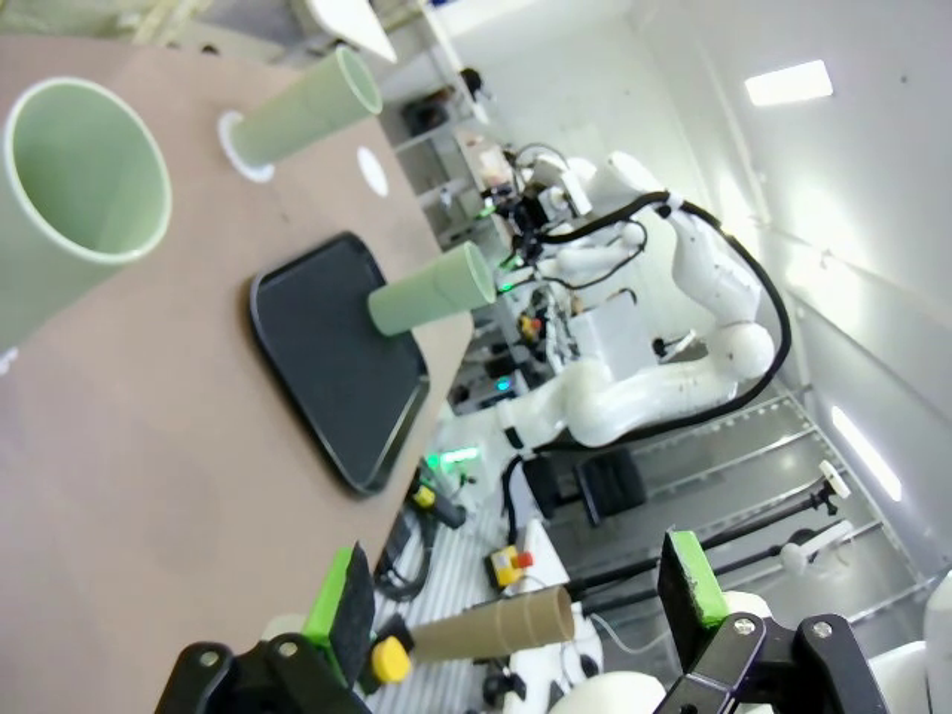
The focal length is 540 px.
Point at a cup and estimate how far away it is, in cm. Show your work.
Location: (454, 283)
Edges: (375, 325), (488, 268)
Span in pixels = sqrt((488 - 375)**2 + (325 - 268)**2) = 127 px
Real span ~ 17.2 cm
Depth = focal length * real span / span in pixels = 540 * 17.2 / 127 = 73.1 cm
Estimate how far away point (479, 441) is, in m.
1.096
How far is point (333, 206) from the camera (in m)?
0.743
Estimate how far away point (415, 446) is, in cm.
71.9
